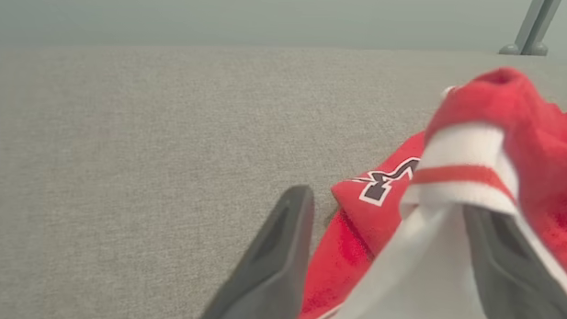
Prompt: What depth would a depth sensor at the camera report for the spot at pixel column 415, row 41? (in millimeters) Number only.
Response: 718

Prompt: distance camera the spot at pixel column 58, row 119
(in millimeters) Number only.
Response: 289

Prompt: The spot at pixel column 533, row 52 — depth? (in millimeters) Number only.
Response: 769

